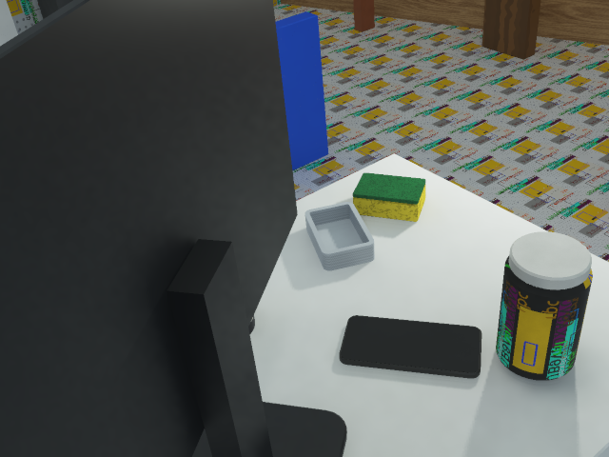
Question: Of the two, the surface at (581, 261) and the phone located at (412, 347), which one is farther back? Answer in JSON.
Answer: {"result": "phone located at (412, 347)"}

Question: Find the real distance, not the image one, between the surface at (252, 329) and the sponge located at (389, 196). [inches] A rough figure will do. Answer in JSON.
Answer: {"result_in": 11}

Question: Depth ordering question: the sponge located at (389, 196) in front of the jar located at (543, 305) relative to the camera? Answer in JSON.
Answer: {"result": false}

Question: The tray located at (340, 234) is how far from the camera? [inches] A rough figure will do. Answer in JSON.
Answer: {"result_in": 36}

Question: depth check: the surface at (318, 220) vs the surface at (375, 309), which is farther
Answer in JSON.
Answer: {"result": "surface at (318, 220)"}

